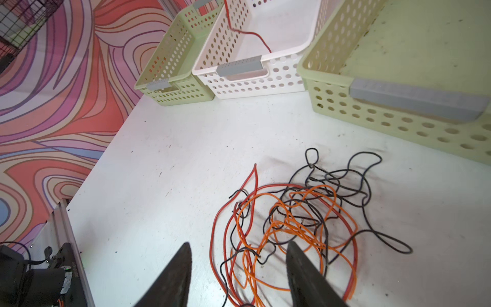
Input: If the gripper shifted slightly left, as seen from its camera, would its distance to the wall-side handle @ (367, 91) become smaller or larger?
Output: larger
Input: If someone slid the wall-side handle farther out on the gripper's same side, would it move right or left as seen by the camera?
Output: right
